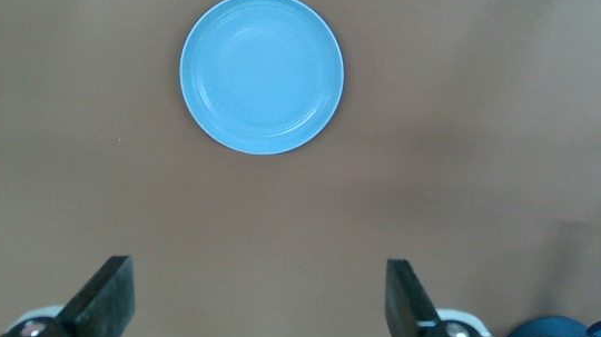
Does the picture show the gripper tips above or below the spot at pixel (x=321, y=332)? above
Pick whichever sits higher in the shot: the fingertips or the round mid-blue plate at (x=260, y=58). the round mid-blue plate at (x=260, y=58)
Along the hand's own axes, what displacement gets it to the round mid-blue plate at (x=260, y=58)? left: 0.024 m, up: 0.084 m and forward: 0.386 m
